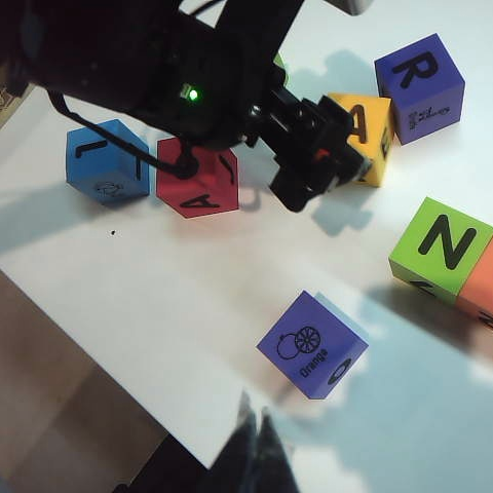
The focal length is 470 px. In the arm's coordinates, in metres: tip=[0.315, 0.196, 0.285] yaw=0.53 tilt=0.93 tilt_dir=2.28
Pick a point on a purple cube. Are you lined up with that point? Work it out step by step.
Purple cube: at (309, 344)
Going straight down, the gripper lands at: (377, 423)
Gap right in the image ≈ -0.039 m
Gap up in the image ≈ 0.050 m
Image right, in the arm's axes = (cos(yaw), sin(yaw)) = (cos(0.53), sin(0.53)) = (0.863, 0.506)
Image up, in the arm's axes = (-sin(yaw), cos(yaw)) = (-0.506, 0.863)
Move = gap right * image right + gap up * image up = -0.039 * (0.863, 0.506) + 0.050 * (-0.506, 0.863) = (-0.059, 0.023) m
New position = tip + move = (0.315, 0.196) + (-0.059, 0.023) = (0.256, 0.219) m
Length of the move = sqrt((-0.059)^2 + 0.023^2) = 0.063 m
Lined up (within 0.02 m)? 0.063 >= 0.02, so no
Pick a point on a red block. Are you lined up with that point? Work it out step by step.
Red block: at (209, 192)
Going straight down, the gripper lands at: (377, 423)
Gap right in the image ≈ -0.126 m
Gap up in the image ≈ 0.175 m
Image right, in the arm's axes = (cos(yaw), sin(yaw)) = (cos(0.53), sin(0.53)) = (0.863, 0.506)
Image up, in the arm's axes = (-sin(yaw), cos(yaw)) = (-0.506, 0.863)
Move = gap right * image right + gap up * image up = -0.126 * (0.863, 0.506) + 0.175 * (-0.506, 0.863) = (-0.197, 0.087) m
New position = tip + move = (0.315, 0.196) + (-0.197, 0.087) = (0.118, 0.283) m
Length of the move = sqrt((-0.197)^2 + 0.087^2) = 0.215 m
Lined up (within 0.02 m)? 0.215 >= 0.02, so no
